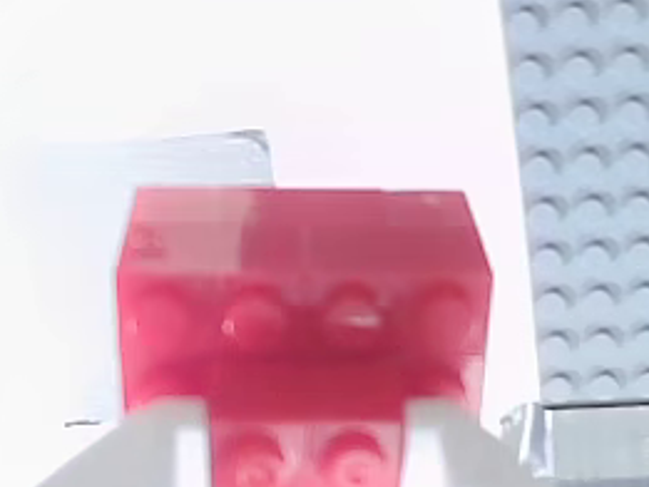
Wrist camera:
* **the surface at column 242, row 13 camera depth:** 8 in
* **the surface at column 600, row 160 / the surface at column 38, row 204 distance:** 5 in
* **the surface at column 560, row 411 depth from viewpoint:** 9 in
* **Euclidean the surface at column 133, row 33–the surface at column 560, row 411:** 5 in
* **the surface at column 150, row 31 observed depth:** 8 in
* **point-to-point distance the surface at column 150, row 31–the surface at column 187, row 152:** 1 in
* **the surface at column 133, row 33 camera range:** 9 in
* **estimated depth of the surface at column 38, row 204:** 9 in
